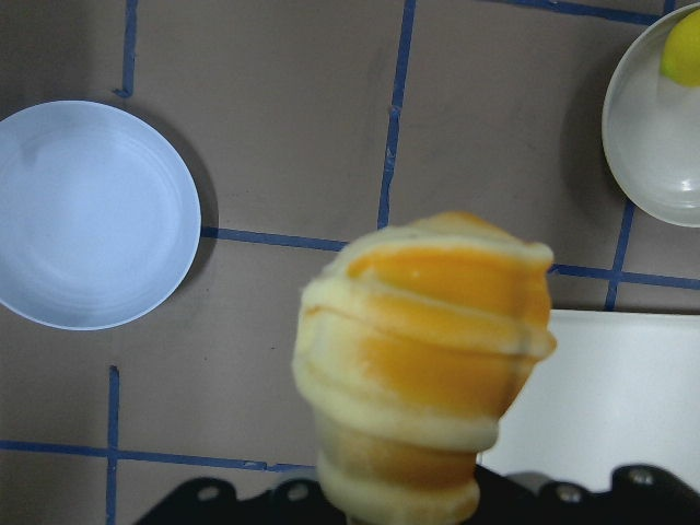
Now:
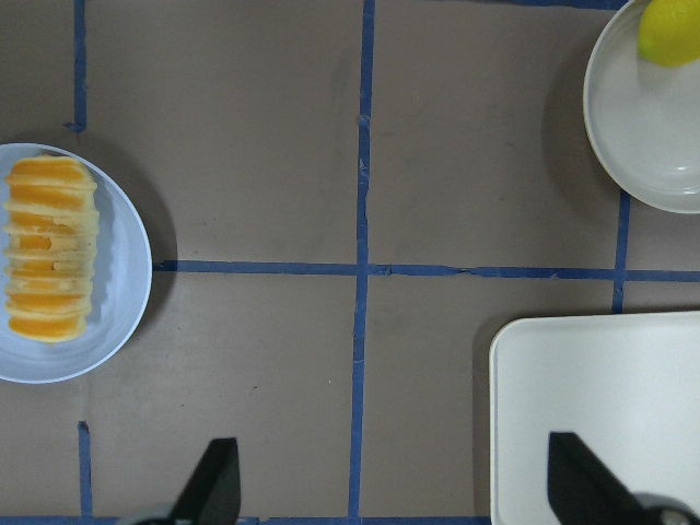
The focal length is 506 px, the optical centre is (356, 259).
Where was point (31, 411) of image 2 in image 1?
[67, 353]
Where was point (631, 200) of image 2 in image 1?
[635, 208]
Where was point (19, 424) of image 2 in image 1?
[55, 363]
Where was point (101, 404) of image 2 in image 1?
[131, 351]
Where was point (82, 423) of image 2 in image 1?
[113, 367]
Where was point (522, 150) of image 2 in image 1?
[540, 152]
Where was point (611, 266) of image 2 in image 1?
[609, 267]
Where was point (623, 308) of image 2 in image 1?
[616, 307]
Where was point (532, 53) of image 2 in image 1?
[560, 60]
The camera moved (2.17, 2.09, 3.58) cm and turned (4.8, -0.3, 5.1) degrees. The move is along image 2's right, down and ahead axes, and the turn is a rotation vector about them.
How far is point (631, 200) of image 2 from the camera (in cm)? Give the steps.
In image 1: (635, 208)
Lens distortion: small
Without the rotation = (635, 208) rotated by (-4.8, 0.3, -5.1) degrees = (633, 226)
Disparity in y = 226 - 200 = 26 px
Pixels from centre = 226 - 259 = -33 px
Depth = (focal length × move down - pixels from centre × move ahead) / disparity = (506 × 2.09 - (-33) × 3.58) / 26 = (1057.54 - (-118.14)) / 26 = 1175.68 / 26 = 45.2 cm
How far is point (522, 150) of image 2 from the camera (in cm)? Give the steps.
In image 1: (540, 152)
Lens distortion: small
Without the rotation = (540, 152) rotated by (-4.8, 0.3, -5.1) degrees = (532, 180)
Disparity in y = 180 - 150 = 30 px
Pixels from centre = 180 - 259 = -79 px
Depth = (focal length × move down - pixels from centre × move ahead) / disparity = (506 × 2.09 - (-79) × 3.58) / 30 = (1057.54 - (-282.82)) / 30 = 1340.36 / 30 = 44.7 cm
